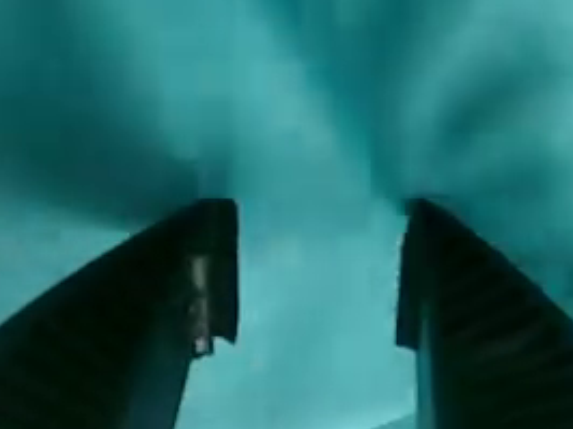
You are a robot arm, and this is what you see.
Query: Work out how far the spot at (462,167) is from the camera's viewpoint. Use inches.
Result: approx. 5.3 inches
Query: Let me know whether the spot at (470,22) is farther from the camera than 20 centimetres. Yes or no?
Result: no
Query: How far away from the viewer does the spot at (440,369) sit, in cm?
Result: approx. 10.1 centimetres
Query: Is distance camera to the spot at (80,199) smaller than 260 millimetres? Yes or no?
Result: yes
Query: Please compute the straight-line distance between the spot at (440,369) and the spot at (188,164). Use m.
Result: approx. 0.049 metres
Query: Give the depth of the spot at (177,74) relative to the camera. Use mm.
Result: approx. 126 millimetres
